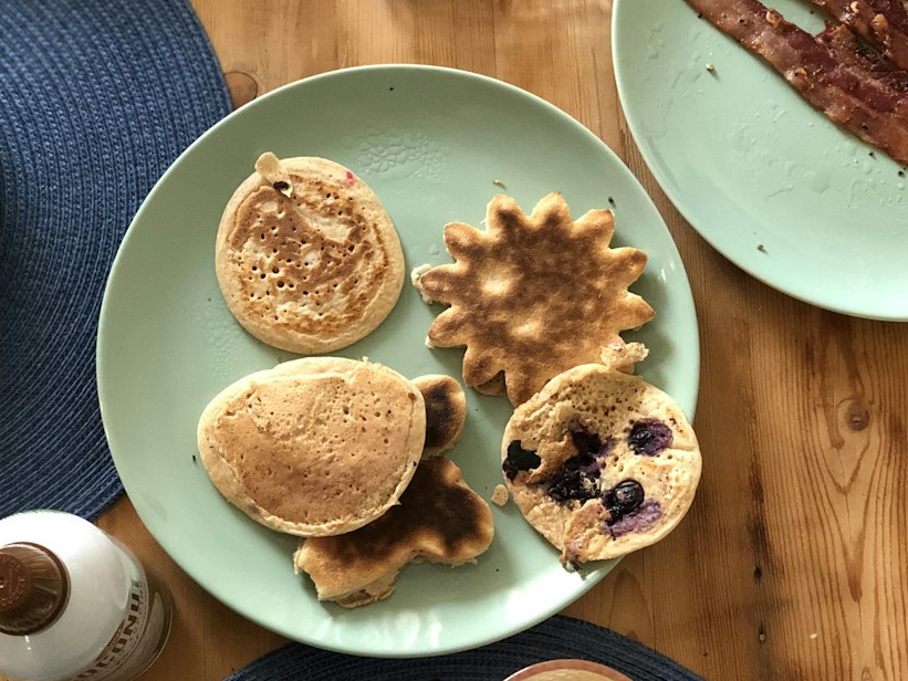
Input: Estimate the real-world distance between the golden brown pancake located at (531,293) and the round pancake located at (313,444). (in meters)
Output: 0.116 m
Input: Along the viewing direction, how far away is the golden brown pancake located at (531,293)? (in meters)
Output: 0.784 m
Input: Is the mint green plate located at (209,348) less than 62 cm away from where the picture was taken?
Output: no
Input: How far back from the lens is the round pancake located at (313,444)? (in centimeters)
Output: 76.6 cm
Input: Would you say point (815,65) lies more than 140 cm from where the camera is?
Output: no
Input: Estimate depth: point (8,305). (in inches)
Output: 31.6 in
